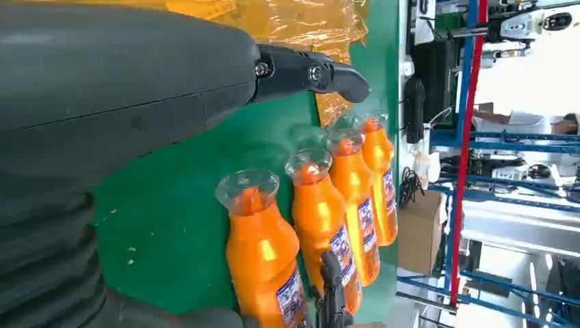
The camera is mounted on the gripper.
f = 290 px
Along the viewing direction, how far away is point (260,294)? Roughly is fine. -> about 29 cm
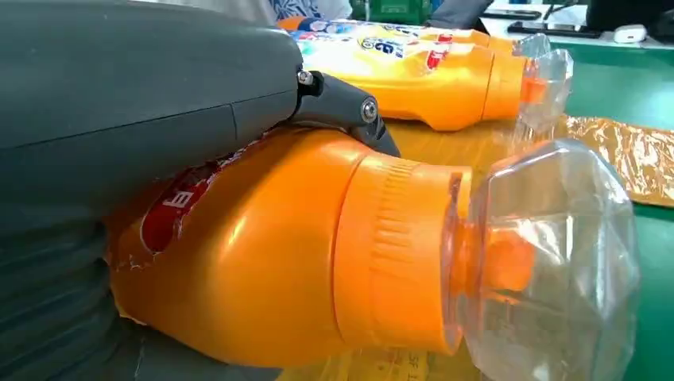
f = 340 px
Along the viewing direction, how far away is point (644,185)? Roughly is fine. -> about 22 cm
